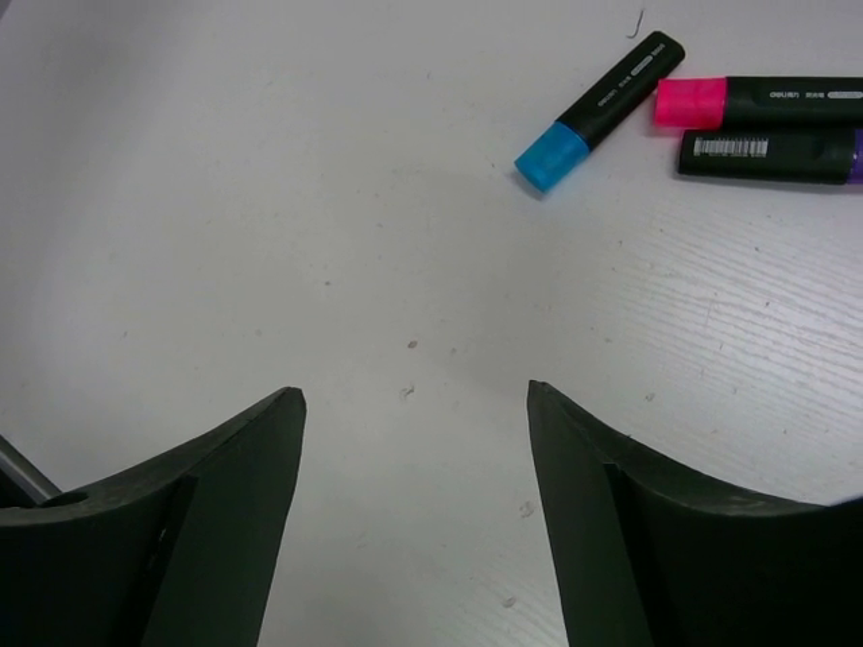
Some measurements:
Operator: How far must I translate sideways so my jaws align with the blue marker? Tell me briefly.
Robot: 10.0 cm right to line up with the blue marker.
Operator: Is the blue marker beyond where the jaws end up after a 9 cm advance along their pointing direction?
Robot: yes
